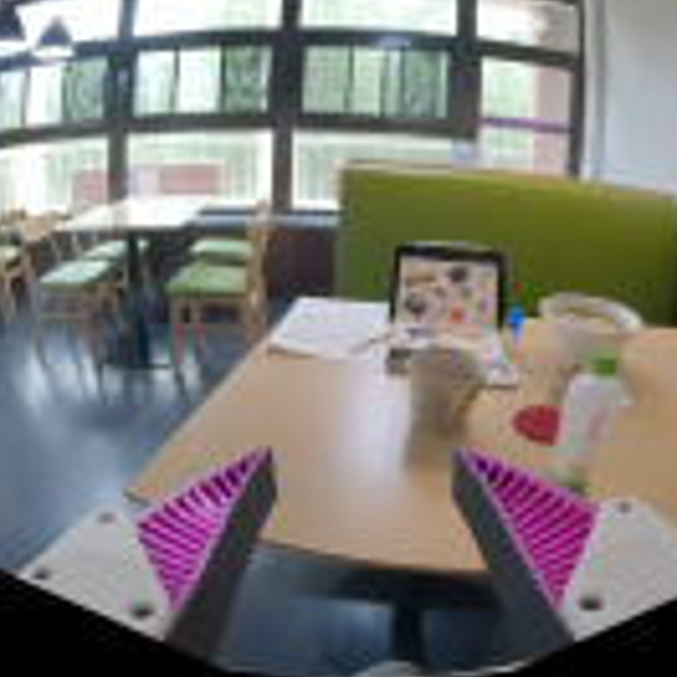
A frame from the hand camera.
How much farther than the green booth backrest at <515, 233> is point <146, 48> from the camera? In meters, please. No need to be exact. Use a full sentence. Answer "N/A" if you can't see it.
The distance from the camera to point <146, 48> exceeds that to the green booth backrest at <515, 233> by 1.4 m.
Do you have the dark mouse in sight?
no
